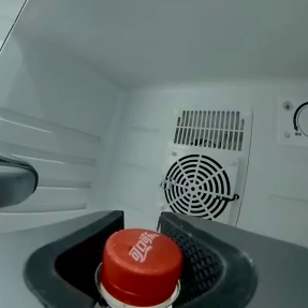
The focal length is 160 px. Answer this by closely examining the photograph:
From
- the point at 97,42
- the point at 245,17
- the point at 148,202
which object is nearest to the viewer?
the point at 245,17

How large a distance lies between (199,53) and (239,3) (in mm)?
66

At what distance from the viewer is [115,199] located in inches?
10.57

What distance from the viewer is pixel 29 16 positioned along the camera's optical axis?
10.7 centimetres

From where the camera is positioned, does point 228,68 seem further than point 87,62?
No

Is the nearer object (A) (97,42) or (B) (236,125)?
(A) (97,42)

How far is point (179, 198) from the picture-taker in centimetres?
20.1

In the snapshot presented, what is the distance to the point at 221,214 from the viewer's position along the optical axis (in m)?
0.18

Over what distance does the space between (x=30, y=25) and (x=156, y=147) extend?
231mm

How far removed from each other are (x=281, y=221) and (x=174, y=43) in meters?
0.21

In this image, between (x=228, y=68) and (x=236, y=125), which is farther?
(x=236, y=125)

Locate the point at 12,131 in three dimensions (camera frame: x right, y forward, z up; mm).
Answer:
(-179, 161, 23)

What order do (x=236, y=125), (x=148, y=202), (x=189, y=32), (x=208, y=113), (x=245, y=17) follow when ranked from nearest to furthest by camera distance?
(x=245, y=17) → (x=189, y=32) → (x=236, y=125) → (x=208, y=113) → (x=148, y=202)

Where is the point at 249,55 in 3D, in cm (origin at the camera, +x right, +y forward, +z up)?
(9.5, 12.7, 9.2)

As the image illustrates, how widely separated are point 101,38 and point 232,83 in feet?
0.54

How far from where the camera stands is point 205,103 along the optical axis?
205 mm

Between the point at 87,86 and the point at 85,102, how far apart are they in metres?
0.03

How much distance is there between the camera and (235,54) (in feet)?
0.43

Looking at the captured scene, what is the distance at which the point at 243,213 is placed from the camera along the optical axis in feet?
0.55

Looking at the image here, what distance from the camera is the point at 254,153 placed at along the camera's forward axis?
0.550 ft

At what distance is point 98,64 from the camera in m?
0.19

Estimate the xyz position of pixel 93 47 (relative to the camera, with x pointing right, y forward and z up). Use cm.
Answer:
(-7.2, 15.8, 12.5)

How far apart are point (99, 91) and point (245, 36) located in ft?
0.72
